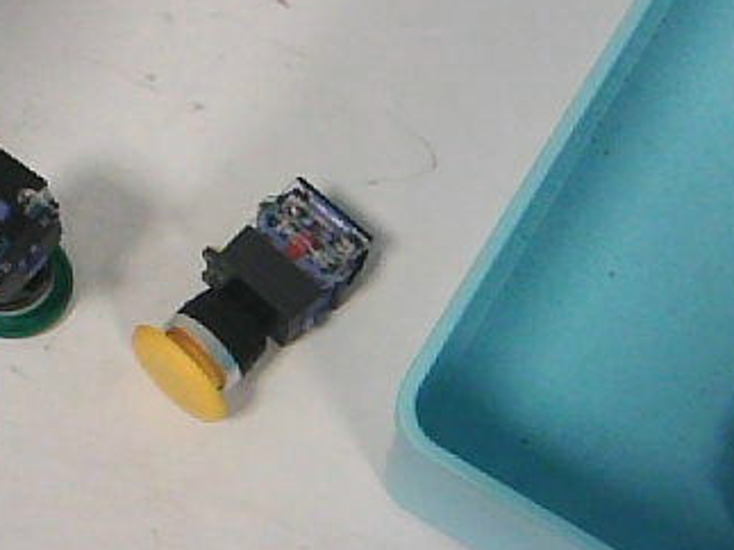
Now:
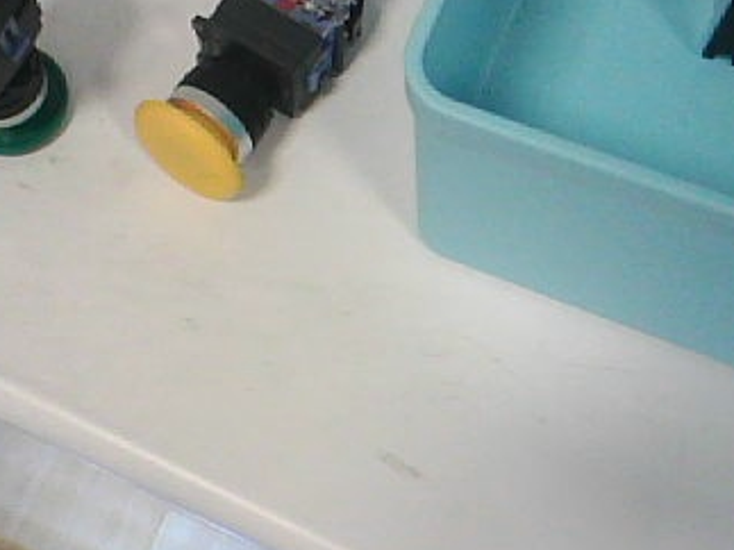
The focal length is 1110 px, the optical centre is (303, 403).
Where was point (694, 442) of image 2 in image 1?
out of view
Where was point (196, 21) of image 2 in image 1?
[207, 252]
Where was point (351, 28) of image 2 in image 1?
[351, 280]
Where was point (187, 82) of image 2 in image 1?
[187, 312]
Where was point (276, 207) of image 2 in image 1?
[254, 432]
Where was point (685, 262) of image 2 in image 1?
out of view
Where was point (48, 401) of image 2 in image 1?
out of view
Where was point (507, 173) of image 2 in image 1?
[476, 500]
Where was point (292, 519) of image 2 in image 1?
out of view
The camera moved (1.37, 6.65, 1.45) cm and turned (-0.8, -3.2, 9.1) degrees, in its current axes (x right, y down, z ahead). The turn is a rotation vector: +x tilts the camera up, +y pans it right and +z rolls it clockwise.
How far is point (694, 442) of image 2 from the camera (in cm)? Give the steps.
In image 1: out of view, so can't triangulate
Depth by eye: about 32.5 cm
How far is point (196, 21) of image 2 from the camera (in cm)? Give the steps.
In image 1: (207, 252)
Lens distortion: small
With the camera's turn undone = (207, 252) rotated by (0.8, 3.2, -9.1) degrees = (245, 249)
Disparity in y = 249 - 21 = 228 px
Pixels from centre = 249 - 403 = -154 px
Depth = (focal length * move down - pixels from centre * move ahead) / disparity = (1110 * 6.65 - (-154) * 1.45) / 228 = (7381.5 - (-223.3)) / 228 = 7604.8 / 228 = 33.4 cm
